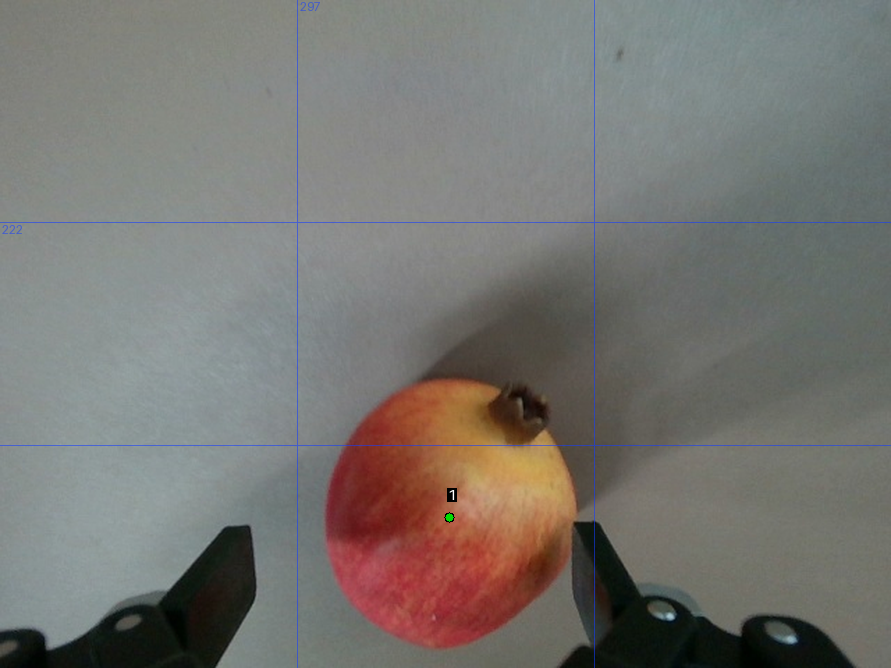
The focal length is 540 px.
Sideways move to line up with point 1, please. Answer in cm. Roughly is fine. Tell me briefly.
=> My estimate is 1 cm right.
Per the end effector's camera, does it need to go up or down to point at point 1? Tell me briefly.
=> Go up.
